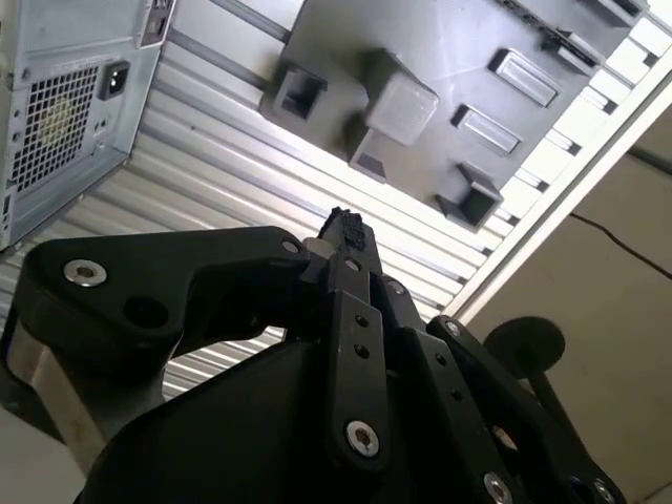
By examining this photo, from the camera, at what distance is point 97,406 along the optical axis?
0.203 feet

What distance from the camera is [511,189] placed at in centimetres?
37.5

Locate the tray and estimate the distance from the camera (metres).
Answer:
[347,30], 0.302 metres

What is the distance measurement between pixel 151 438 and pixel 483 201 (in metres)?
0.34

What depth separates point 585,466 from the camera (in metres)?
0.08

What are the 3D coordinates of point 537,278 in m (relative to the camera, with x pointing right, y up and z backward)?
(0.699, -0.095, -1.428)

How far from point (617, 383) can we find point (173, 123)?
2.04 meters

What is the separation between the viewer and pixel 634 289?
146.3 centimetres

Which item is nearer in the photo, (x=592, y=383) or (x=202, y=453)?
(x=202, y=453)

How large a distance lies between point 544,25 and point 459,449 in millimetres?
317

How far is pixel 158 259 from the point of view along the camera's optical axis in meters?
0.08

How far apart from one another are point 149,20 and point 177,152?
0.11m

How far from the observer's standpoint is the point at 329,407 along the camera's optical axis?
0.212 ft

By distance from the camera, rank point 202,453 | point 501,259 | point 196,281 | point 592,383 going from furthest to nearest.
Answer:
point 592,383 > point 501,259 > point 196,281 > point 202,453

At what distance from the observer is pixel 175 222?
1.280ft

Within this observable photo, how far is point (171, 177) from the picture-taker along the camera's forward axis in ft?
1.20

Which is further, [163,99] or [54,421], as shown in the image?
[163,99]

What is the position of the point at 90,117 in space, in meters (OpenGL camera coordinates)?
(-0.166, 0.091, -0.280)
